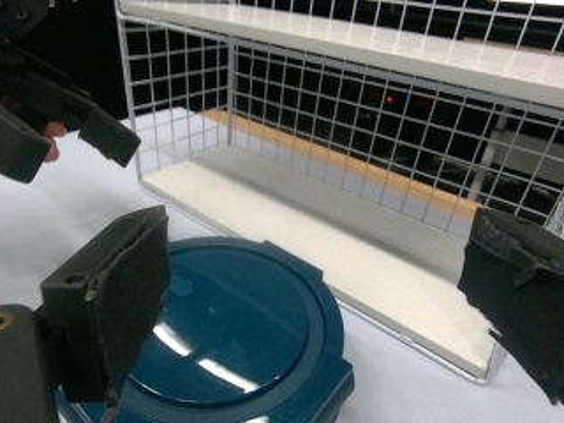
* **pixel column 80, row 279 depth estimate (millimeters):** 63
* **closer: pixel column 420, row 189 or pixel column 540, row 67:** pixel column 540, row 67
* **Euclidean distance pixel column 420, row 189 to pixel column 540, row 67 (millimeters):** 269
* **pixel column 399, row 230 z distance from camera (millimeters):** 406
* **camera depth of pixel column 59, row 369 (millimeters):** 63
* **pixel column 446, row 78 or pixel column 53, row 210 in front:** pixel column 446, row 78
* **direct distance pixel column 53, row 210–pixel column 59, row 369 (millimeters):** 399
